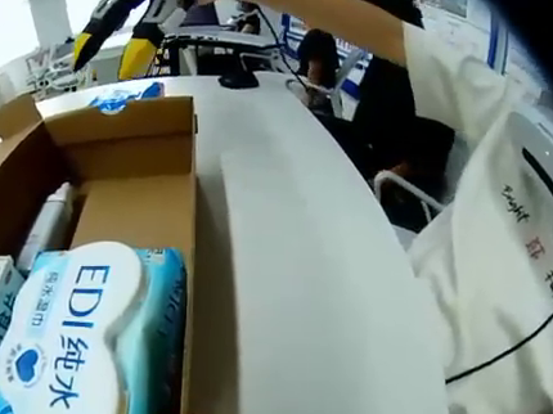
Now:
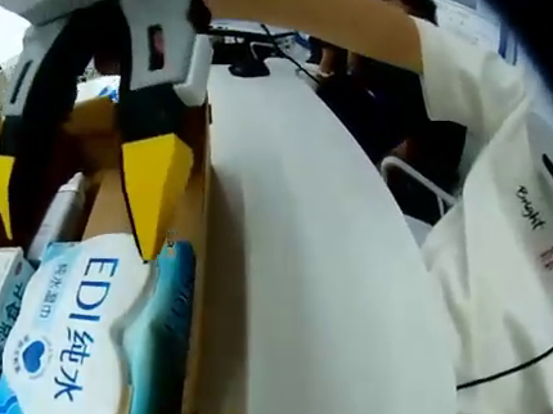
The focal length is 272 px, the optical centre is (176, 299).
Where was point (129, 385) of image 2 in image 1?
[125, 390]
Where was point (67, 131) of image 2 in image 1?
[54, 142]
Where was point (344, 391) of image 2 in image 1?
[334, 392]
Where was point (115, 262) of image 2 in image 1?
[106, 270]
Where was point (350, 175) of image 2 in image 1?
[333, 182]
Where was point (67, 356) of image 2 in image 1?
[62, 364]
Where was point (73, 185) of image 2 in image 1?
[61, 195]
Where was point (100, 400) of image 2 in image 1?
[97, 406]
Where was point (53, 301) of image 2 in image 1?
[45, 309]
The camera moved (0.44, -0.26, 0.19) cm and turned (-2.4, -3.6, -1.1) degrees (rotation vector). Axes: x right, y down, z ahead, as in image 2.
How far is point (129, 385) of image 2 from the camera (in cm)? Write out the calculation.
In image 1: (125, 390)
Lens distortion: small
Without the rotation = (125, 390) rotated by (2.4, 3.6, 1.1) degrees = (141, 376)
Shift in x = 141 - 129 = 12 px
Pixels from centre = 141 - 176 = -35 px
Depth = (focal length * move right - pixels from centre * move ahead) / shift = (272 * 0.44 - (-35) * 0.19) / 12 = (119.68 - (-6.65)) / 12 = 126.33 / 12 = 10.5 cm
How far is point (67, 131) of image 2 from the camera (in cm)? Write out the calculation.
In image 1: (54, 142)
Lens distortion: too large to triangulate
Estimated depth ≈ 22.0 cm
